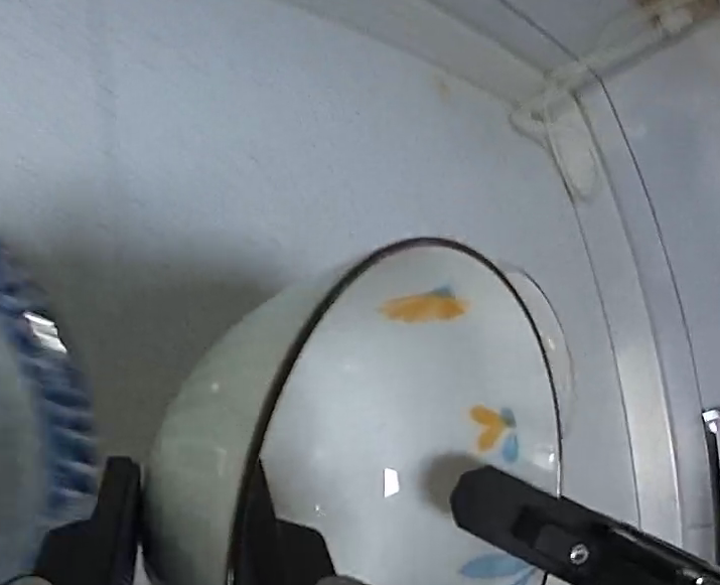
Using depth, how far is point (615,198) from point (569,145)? My estimate is 76mm.
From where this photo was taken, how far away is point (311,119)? Depth: 338mm.
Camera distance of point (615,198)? 631mm or so.
